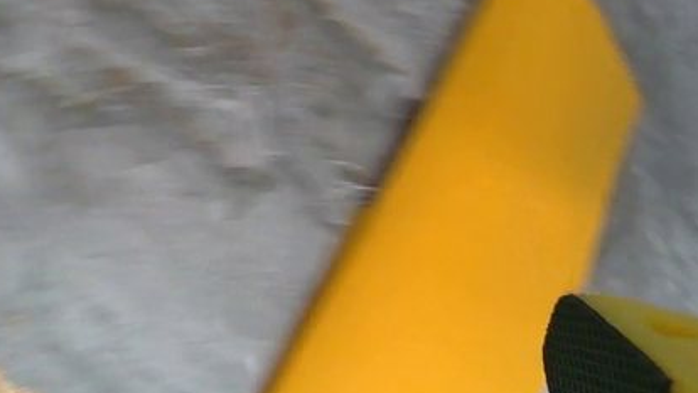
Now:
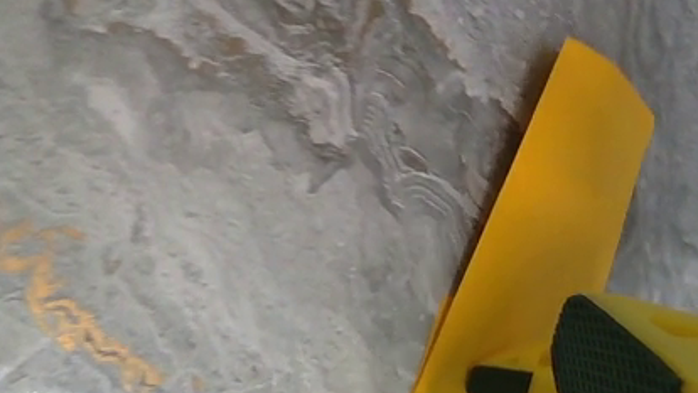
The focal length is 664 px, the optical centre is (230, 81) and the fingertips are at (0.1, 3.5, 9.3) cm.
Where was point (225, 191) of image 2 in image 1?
[128, 228]
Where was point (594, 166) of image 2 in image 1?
[570, 158]
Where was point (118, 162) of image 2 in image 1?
[1, 210]
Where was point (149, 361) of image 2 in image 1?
out of view
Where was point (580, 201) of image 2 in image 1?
[553, 196]
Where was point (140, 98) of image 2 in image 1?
[18, 142]
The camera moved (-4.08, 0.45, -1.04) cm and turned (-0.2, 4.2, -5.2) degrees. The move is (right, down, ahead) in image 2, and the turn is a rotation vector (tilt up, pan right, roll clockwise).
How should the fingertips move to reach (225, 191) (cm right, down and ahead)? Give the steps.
In image 1: (128, 228)
Lens distortion: small
With the camera's turn undone = (128, 228) rotated by (0.2, -4.2, 5.2) degrees = (65, 216)
Disparity in x = 65 − 225 = -160 px
Pixels from centre = 65 − 230 = -165 px
Depth = (focal length × move right − pixels from centre × move ahead) ÷ disparity = (664 × (-4.08) − (-165) × (-1.04)) ÷ (-160) = (-2709.12 − 171.6) ÷ (-160) = -2880.72 ÷ (-160) = 18.0 cm
Right of the camera = (x − centre x) × depth ÷ focal length = (225 − 230) × 18.0 ÷ 664 = -0.1 cm
Down from the camera = (y − centre y) × depth ÷ focal length = (191 − 81) × 18.0 ÷ 664 = 3.0 cm
From the fingertips = (right, down, depth) − fingertips = (-0.1, 3.0, 18.0) − (0.1, 3.5, 9.3) = (-0.2, -0.5, 8.7) cm
Would closing now pinch that exact spot? no
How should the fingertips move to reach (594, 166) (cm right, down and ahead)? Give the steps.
In image 1: (570, 158)
Lens distortion: small
With the camera's turn undone = (570, 158) rotated by (0.2, -4.2, 5.2) degrees = (503, 180)
Disparity in x = 503 − 594 = -91 px
Pixels from centre = 503 − 230 = 273 px
Depth = (focal length × move right − pixels from centre × move ahead) ÷ disparity = (664 × (-4.08) − 273 × (-1.04)) ÷ (-91) = (-2709.12 − (-283.92)) ÷ (-91) = -2425.2 ÷ (-91) = 26.7 cm
Right of the camera ≈ 14.8 cm
Down from the camera ≈ 3.4 cm
From the fingertips = (right, down, depth) − fingertips = (14.8, 3.4, 26.7) − (0.1, 3.5, 9.3) = (14.7, -0.1, 17.4) cm
Would closing now pinch that exact spot? no
